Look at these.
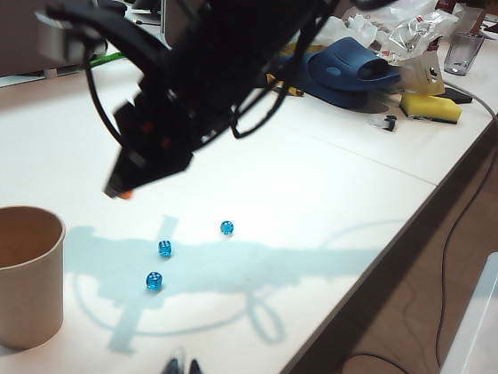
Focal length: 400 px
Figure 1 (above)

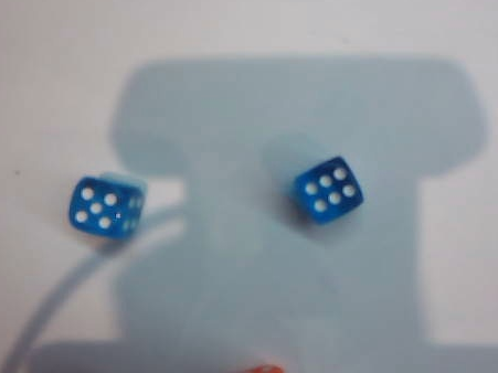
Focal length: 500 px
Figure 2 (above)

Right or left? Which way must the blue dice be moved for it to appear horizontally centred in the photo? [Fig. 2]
left
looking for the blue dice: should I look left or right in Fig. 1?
left
